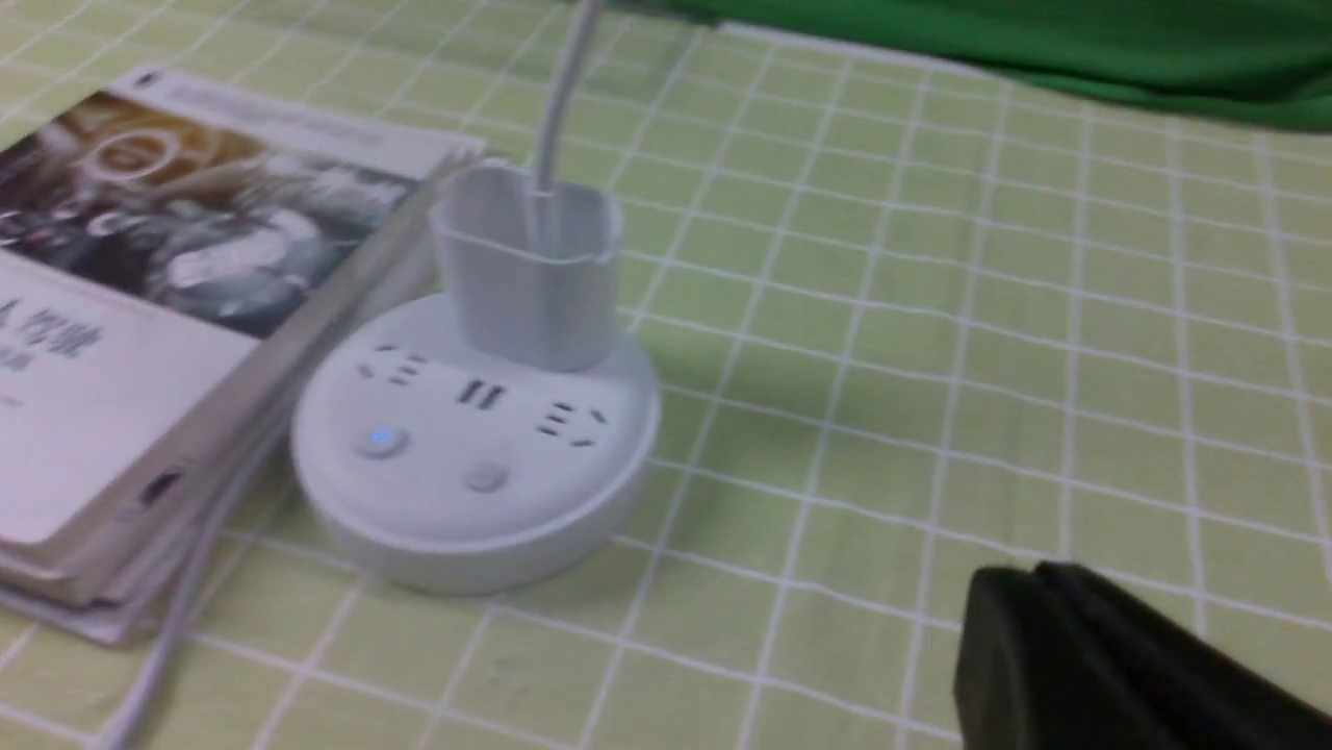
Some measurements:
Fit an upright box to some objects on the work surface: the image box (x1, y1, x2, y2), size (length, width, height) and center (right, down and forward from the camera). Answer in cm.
1. white round power strip: [291, 295, 660, 595]; [12.8, 11.0, 3.3]; [-7.1, 2.8, 35.4] cm

